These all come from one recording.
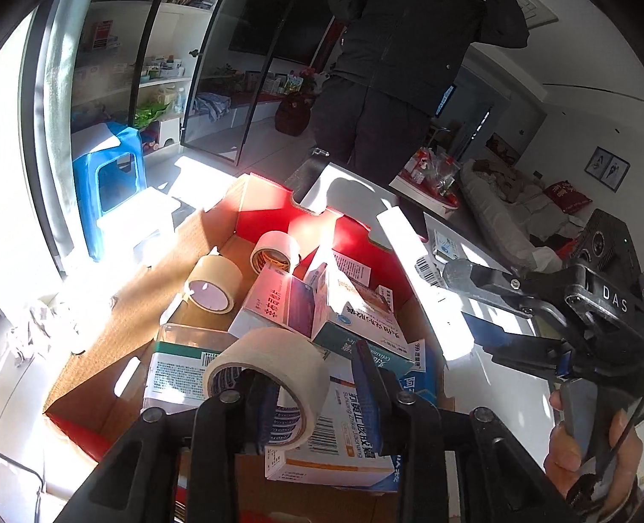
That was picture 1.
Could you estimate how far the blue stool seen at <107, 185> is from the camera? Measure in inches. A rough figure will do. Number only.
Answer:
31
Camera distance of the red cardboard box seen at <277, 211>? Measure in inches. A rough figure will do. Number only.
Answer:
11
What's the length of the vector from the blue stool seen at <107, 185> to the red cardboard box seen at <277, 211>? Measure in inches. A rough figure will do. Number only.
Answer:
40
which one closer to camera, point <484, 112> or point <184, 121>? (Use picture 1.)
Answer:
point <184, 121>
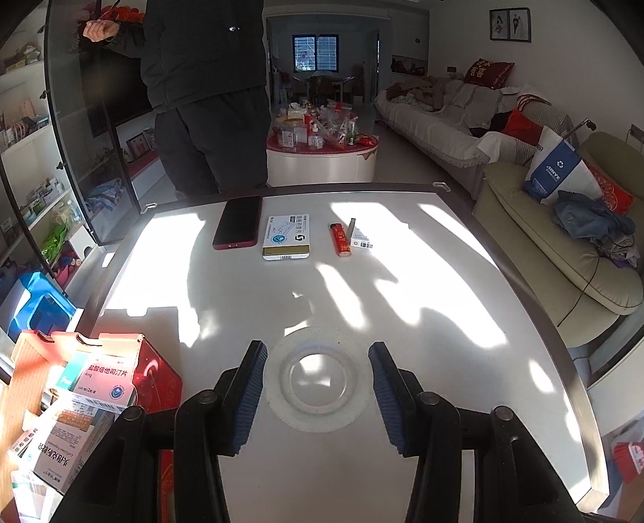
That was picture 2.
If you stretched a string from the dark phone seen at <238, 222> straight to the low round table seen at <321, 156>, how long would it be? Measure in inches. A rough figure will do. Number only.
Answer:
41
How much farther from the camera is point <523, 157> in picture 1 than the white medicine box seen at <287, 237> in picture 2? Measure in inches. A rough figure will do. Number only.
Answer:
108
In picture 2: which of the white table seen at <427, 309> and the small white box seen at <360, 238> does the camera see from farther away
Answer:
small white box
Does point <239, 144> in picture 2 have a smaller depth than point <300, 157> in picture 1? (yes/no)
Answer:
yes
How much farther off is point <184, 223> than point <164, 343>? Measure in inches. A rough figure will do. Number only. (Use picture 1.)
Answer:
2
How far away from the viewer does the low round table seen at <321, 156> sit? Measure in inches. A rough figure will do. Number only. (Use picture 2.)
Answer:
53
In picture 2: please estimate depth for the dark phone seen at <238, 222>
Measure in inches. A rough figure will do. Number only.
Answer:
17
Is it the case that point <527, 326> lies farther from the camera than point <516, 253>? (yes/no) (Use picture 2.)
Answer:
no
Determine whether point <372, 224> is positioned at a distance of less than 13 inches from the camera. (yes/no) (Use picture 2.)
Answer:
no
